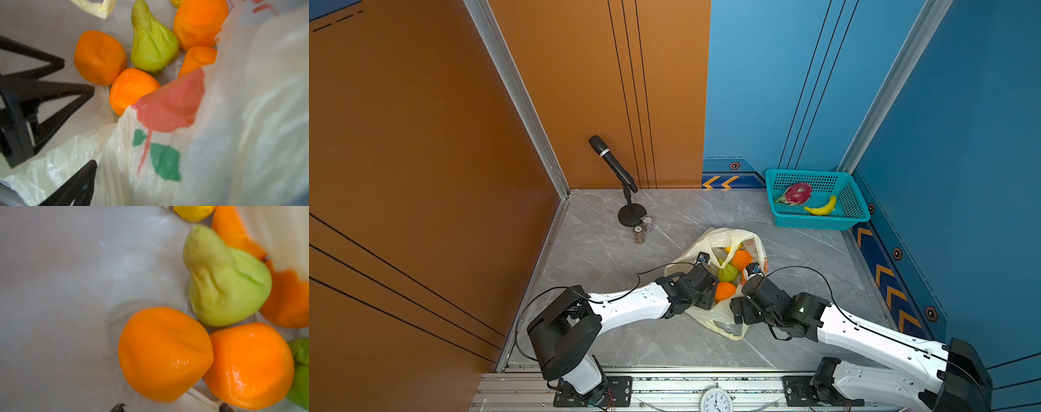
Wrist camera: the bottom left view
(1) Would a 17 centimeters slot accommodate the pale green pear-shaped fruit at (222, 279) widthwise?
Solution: yes
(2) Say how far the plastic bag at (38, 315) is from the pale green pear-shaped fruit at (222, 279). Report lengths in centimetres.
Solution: around 19.0 centimeters
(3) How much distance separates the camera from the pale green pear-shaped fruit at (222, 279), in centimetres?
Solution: around 11.5 centimeters
